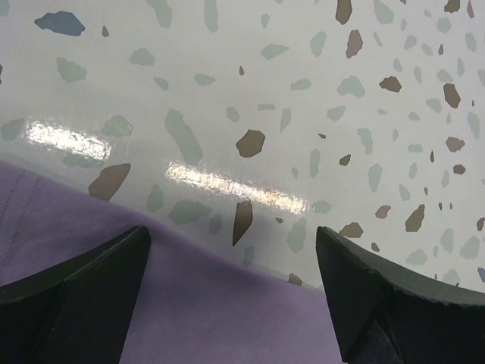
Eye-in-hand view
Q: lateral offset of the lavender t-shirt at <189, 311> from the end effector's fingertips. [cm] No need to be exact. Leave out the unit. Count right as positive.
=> -2
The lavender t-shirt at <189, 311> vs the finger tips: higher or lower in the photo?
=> lower
